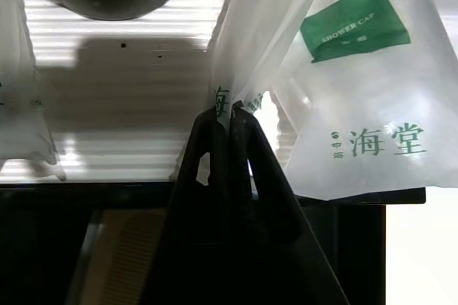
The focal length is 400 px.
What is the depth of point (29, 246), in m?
0.194
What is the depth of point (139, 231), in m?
0.189
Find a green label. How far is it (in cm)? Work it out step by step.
Pixel: (356, 26)
Opposite edges: (339, 0), (362, 52)
Size in the image = √((362 - 339)² + (52 - 0)²) = 57 px
True size ≈ 2.1 cm
Depth = focal length × true size / size in the image = 400 × 2.1 / 57 = 14.7 cm
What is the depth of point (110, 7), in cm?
12.5
